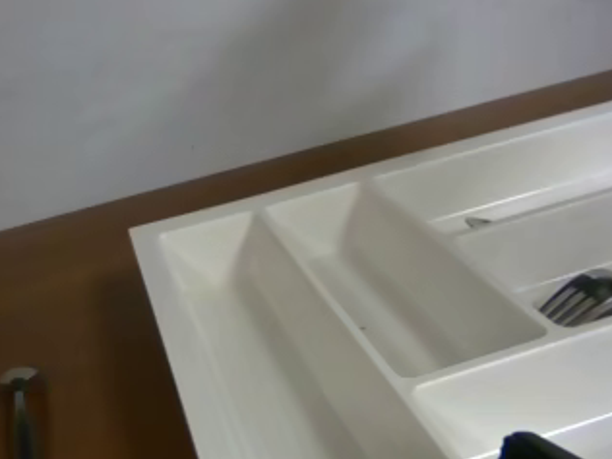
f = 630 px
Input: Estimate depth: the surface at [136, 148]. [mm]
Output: roughly 598 mm
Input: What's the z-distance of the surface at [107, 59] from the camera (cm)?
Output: roughly 55.6 cm
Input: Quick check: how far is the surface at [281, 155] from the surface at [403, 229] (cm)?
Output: roughly 26.5 cm
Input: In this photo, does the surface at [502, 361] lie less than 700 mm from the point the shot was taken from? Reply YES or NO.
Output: YES
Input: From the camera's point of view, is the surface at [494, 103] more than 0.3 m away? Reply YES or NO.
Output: YES
